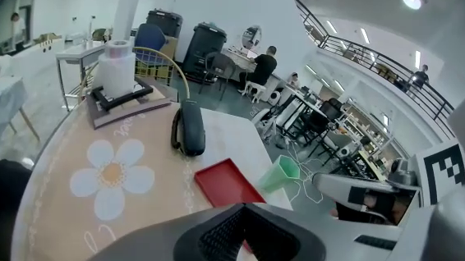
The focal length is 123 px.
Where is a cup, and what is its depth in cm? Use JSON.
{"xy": [279, 175], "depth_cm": 26.5}
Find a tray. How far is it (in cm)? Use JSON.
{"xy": [227, 181], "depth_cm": 27.5}
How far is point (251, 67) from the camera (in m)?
2.54
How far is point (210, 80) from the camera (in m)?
2.28
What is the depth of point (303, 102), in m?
1.72
